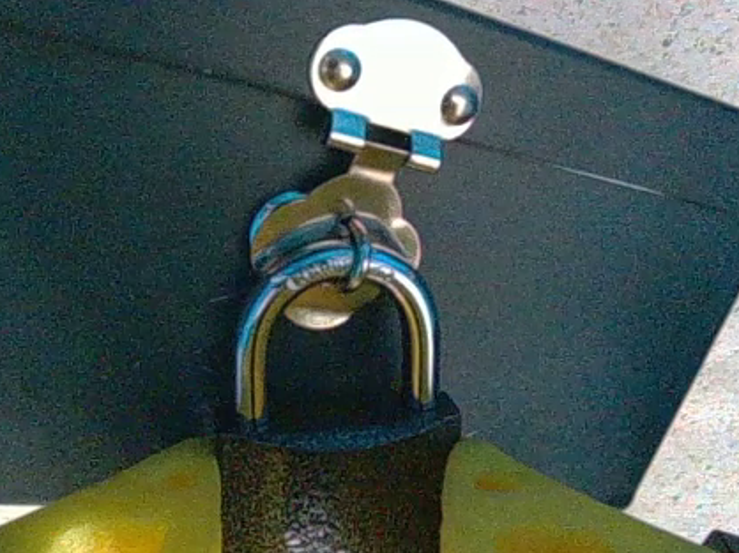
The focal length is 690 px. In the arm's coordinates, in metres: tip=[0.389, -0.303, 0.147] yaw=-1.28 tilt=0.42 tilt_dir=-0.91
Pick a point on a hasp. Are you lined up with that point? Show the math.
Hasp: pixel (391, 103)
Going straight down, the gripper lands at: (329, 486)
Error right in the picture ≈ 0.010 m
Error up in the picture ≈ 0.050 m
Picture right, in the arm's axes = (cos(yaw), sin(yaw)) = (cos(-1.28), sin(-1.28)) = (0.287, -0.958)
Picture up, in the arm's axes = (-sin(yaw), cos(yaw)) = (0.958, 0.287)
Move = error right × picture right + error up × picture up = 0.010 × (0.287, -0.958) + 0.050 × (0.958, 0.287) = (0.051, 0.005) m
New position = tip + move = (0.389, -0.303) + (0.051, 0.005) = (0.440, -0.298) m
Distance to move = √(0.051² + 0.005²) = 0.051 m
Lined up (within 0.02 m)? 0.051 ≥ 0.02, so no
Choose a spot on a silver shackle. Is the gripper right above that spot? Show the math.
Silver shackle: pixel (338, 324)
Going straight down, the gripper lands at: (329, 486)
Error right in the picture ≈ 0.004 m
Error up in the picture ≈ 0.021 m
Picture right, in the arm's axes = (cos(yaw), sin(yaw)) = (cos(-1.28), sin(-1.28)) = (0.287, -0.958)
Picture up, in the arm's axes = (-sin(yaw), cos(yaw)) = (0.958, 0.287)
Move = error right × picture right + error up × picture up = 0.004 × (0.287, -0.958) + 0.021 × (0.958, 0.287) = (0.021, 0.002) m
New position = tip + move = (0.389, -0.303) + (0.021, 0.002) = (0.410, -0.301) m
Distance to move = √(0.021² + 0.002²) = 0.021 m
Lined up (within 0.02 m)? 0.021 ≥ 0.02, so no
